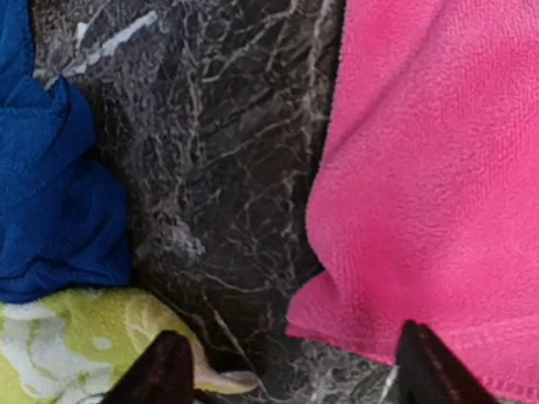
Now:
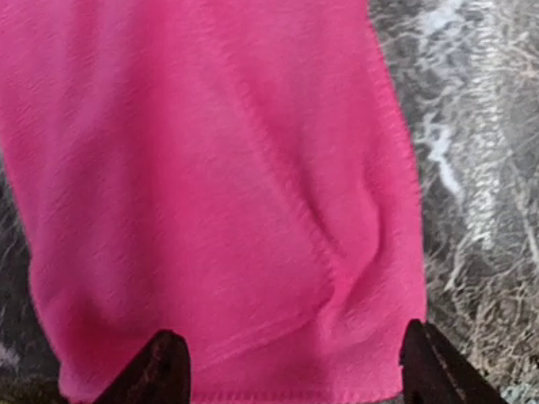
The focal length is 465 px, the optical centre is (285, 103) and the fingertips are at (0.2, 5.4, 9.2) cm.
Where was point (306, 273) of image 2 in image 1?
out of view
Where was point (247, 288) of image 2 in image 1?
out of view
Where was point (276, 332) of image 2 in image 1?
out of view
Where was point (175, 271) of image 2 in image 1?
[505, 228]
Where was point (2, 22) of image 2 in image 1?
out of view
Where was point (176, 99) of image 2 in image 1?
out of view
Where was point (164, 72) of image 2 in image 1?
out of view
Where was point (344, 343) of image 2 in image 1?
out of view
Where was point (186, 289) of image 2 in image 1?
[506, 251]
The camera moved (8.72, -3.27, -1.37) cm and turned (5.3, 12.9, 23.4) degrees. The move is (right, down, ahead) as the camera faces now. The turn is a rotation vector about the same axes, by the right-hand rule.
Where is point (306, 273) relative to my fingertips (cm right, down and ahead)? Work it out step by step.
Match in image 1: out of view, so can't triangulate
Depth: about 14.6 cm
Right of the camera: about 0.7 cm
Down from the camera: about 5.6 cm
From the fingertips = (right, down, depth) - fingertips = (0.7, 5.6, 14.6) - (0.2, 5.4, 9.2) = (0.5, 0.2, 5.4) cm
Between the fingers? no
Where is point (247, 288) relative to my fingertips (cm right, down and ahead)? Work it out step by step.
Match in image 1: out of view, so can't triangulate
Depth: about 14.8 cm
Right of the camera: about -1.3 cm
Down from the camera: about 6.2 cm
From the fingertips = (right, down, depth) - fingertips = (-1.3, 6.2, 14.8) - (0.2, 5.4, 9.2) = (-1.5, 0.8, 5.6) cm
Between the fingers? no
